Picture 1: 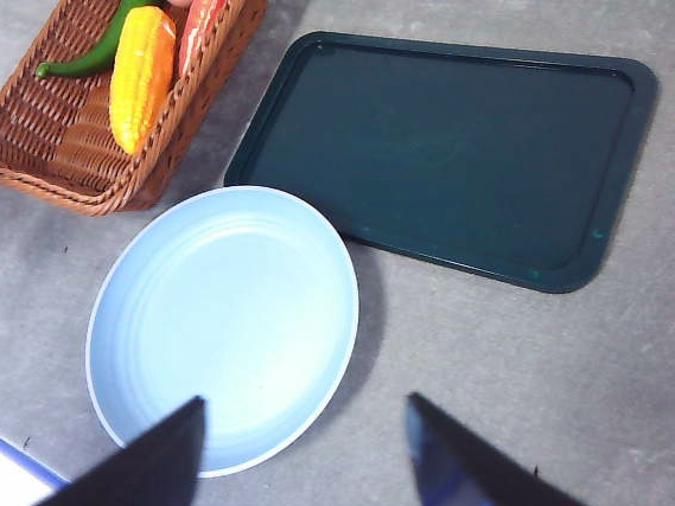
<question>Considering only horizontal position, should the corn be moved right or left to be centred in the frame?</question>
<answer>Right</answer>
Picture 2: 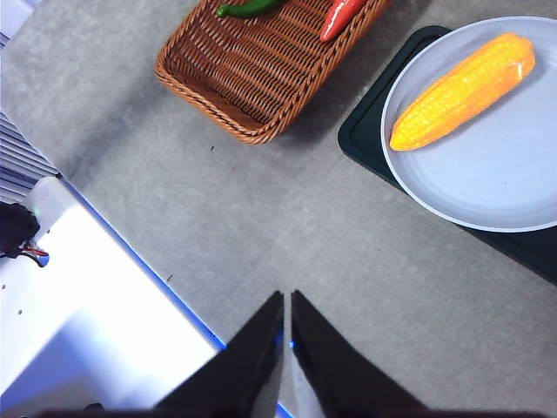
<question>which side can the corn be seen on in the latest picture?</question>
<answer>Right</answer>
